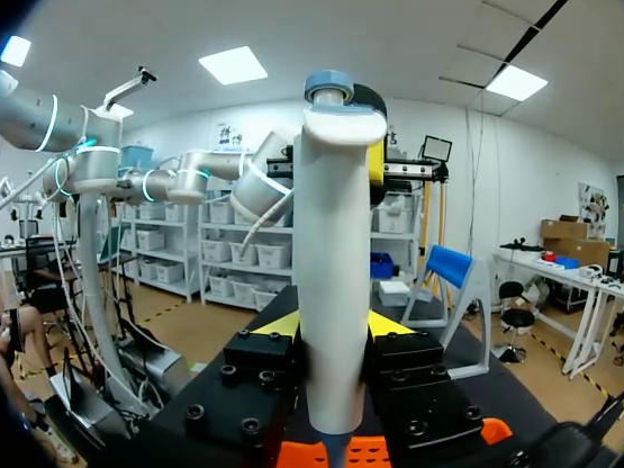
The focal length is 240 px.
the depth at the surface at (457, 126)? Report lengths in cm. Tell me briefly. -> From where the picture was taken, the surface at (457, 126) is about 237.7 cm away.
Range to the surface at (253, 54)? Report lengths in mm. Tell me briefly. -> The camera is separated from the surface at (253, 54) by 1764 mm.
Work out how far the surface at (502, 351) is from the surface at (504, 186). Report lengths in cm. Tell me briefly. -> Going straight from the surface at (502, 351) to the surface at (504, 186) covers 211.4 cm.
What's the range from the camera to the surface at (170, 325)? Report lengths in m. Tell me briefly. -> Measured from the camera, the surface at (170, 325) is 1.917 m away.
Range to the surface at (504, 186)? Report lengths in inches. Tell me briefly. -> From the viewpoint of this photo, the surface at (504, 186) is 90.7 in away.
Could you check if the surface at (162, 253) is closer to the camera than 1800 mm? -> no
